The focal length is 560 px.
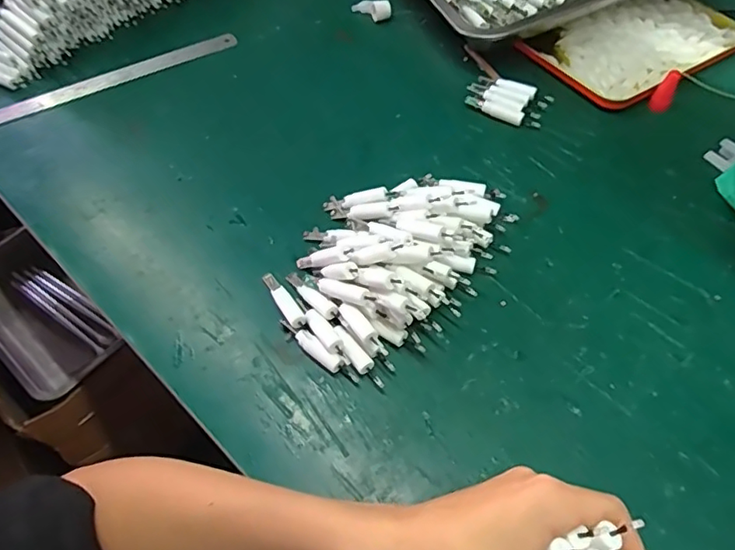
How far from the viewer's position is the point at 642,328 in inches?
16.69

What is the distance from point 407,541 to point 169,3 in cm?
71.3

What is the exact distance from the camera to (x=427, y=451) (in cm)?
37.8

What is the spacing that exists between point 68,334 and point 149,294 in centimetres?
61.7

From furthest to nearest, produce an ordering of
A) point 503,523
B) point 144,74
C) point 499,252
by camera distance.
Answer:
point 144,74
point 499,252
point 503,523

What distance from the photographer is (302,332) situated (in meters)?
0.420

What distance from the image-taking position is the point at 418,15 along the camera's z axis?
66.7 centimetres

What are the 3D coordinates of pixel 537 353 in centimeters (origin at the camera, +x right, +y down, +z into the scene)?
(12.5, 5.7, 41.5)

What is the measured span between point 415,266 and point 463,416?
0.112m

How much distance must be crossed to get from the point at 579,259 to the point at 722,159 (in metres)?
0.181

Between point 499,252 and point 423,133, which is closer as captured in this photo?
point 499,252

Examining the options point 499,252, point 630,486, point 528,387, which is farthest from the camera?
point 499,252

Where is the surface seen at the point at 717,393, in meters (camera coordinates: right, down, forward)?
(0.240, 0.081, 0.392)

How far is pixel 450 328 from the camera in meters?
0.425

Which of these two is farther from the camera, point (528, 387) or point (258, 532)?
point (528, 387)

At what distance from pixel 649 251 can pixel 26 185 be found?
57.9 centimetres

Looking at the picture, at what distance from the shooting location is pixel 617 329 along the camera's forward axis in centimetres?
42.4

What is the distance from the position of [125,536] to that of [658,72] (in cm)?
61.6

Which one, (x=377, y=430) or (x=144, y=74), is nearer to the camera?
(x=377, y=430)

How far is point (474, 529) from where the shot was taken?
10.15 inches

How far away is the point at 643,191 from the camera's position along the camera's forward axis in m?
0.501

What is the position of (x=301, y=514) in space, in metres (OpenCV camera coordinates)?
(-0.033, 0.119, 0.279)

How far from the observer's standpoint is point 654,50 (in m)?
0.597
